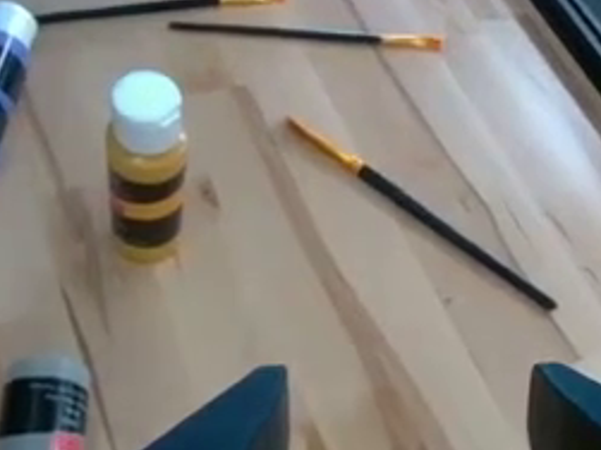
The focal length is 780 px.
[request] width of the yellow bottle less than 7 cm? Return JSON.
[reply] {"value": true}
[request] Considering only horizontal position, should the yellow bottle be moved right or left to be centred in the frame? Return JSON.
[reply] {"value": "right"}
